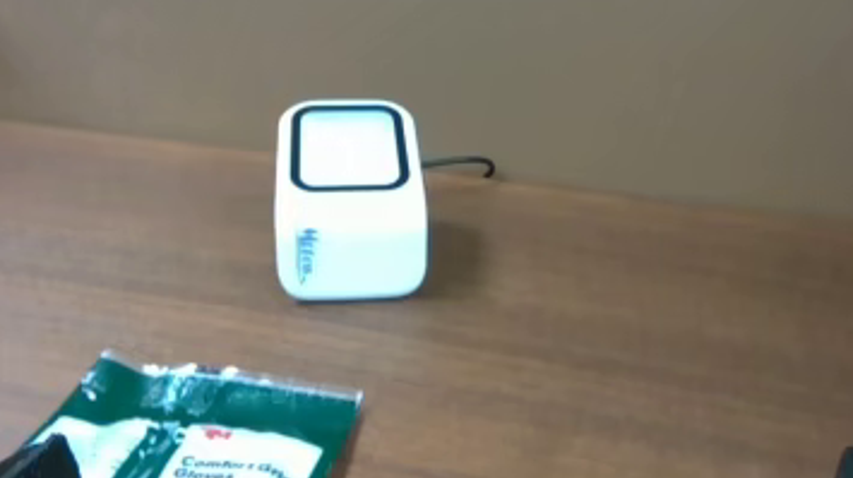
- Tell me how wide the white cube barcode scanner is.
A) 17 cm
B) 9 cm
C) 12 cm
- B
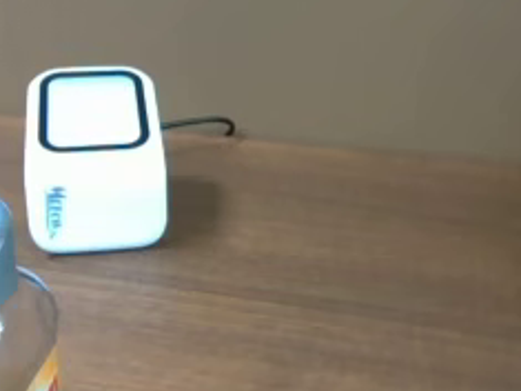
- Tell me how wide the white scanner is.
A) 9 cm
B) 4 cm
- A
